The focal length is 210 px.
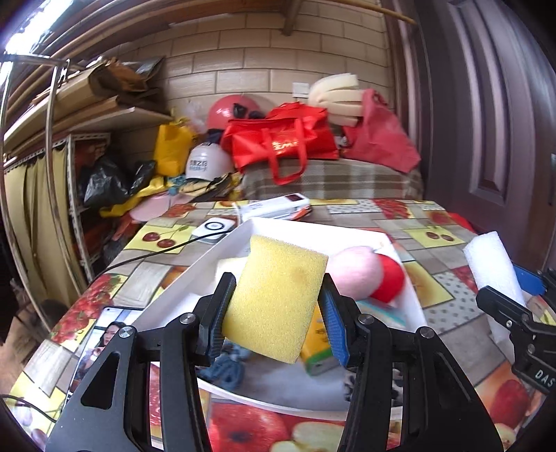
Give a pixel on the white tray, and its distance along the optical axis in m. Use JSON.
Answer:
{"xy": [295, 228], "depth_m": 0.370}

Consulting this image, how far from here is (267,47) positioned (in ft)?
2.65

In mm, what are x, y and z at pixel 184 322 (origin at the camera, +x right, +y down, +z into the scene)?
(-36, 37, 72)

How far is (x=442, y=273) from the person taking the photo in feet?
0.91

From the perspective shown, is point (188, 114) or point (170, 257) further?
point (188, 114)

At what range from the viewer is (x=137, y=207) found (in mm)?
773

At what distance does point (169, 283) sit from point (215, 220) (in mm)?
210

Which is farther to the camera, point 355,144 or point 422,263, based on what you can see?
point 355,144

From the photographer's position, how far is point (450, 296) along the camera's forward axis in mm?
221

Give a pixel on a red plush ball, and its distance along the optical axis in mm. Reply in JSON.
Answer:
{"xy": [391, 283], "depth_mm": 206}

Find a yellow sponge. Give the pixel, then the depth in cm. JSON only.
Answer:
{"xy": [275, 299], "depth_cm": 9.2}

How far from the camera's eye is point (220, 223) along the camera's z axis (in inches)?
16.98

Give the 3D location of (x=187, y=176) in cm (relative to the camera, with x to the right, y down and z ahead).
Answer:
(-35.6, -20.8, 80.3)

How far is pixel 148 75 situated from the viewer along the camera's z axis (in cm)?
67.9

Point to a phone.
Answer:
(96, 336)

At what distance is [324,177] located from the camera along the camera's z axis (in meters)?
0.73

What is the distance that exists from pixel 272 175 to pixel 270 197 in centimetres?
8.5

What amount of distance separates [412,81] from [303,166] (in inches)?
28.49

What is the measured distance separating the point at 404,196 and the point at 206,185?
75.9 centimetres

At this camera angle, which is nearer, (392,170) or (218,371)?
(218,371)

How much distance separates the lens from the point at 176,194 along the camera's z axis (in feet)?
2.41
